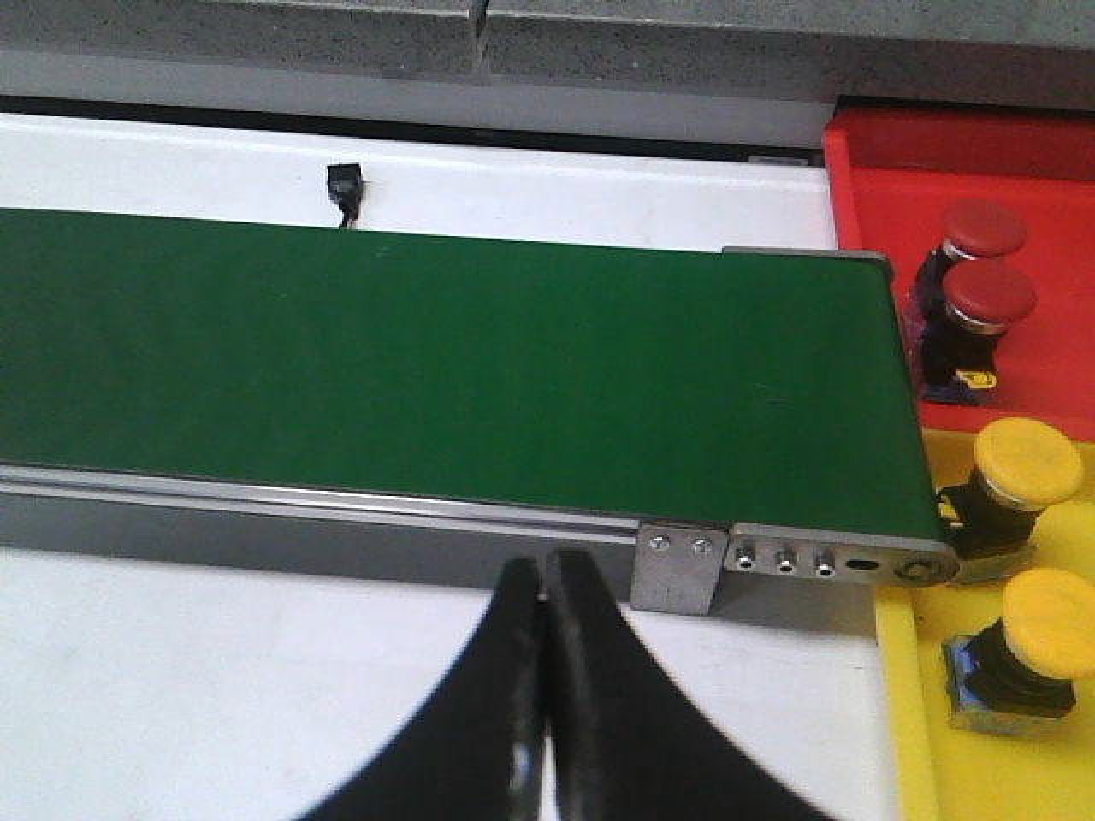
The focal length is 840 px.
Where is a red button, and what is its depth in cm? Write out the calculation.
Pixel: (979, 226)
Opposite edges: (945, 228), (1025, 228)
Apparent span = 1025 − 945 = 80 px
True span ≈ 3.6 cm
Depth = focal length × true span ÷ apparent span = 840 × 3.6 ÷ 80 = 37.8 cm
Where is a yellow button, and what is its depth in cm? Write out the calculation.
Pixel: (1047, 614)
Opposite edges: (1047, 568), (1047, 676)
Apparent span = 676 − 568 = 108 px
True span ≈ 3.6 cm
Depth = focal length × true span ÷ apparent span = 840 × 3.6 ÷ 108 = 28.0 cm
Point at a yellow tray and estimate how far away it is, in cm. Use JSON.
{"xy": [955, 773], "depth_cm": 31.4}
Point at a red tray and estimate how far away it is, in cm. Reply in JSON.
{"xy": [899, 163], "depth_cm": 54.1}
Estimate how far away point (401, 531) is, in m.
0.330
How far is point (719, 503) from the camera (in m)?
0.312
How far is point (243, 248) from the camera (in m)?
0.405
